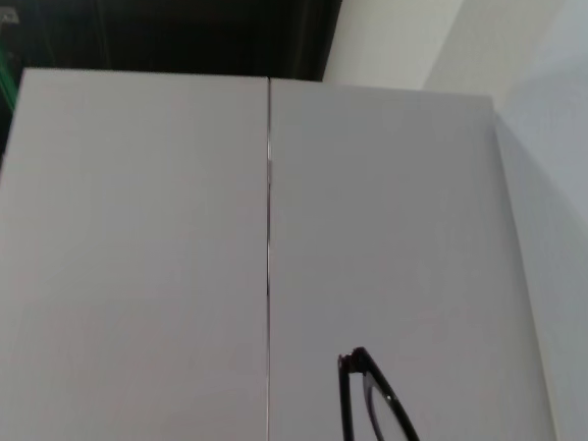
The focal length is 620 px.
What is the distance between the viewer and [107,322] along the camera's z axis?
2.490ft

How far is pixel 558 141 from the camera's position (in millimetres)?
818

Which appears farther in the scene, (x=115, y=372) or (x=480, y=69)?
(x=480, y=69)

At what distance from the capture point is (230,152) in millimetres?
864

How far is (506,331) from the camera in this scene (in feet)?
2.69

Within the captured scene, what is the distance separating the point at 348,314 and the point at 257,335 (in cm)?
12.1

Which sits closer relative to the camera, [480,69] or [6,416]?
[6,416]

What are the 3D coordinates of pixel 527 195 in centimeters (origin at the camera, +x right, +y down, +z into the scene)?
(33.5, -3.7, 88.5)

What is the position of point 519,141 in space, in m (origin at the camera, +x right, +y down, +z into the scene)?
(0.335, -0.118, 0.916)

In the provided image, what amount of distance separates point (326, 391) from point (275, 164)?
0.32m

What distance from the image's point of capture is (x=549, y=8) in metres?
0.85

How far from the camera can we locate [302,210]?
847 millimetres

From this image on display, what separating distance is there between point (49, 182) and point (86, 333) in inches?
8.11

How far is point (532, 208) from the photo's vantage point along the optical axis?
2.849ft

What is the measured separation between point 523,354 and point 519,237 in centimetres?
17.0

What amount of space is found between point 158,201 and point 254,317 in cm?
20.0

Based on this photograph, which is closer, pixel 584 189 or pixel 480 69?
pixel 584 189

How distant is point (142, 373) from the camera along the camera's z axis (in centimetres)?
74.2

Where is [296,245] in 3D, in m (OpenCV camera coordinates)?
(0.003, 0.034, 0.827)

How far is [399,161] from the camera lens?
90.4cm

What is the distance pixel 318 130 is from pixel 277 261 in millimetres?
213
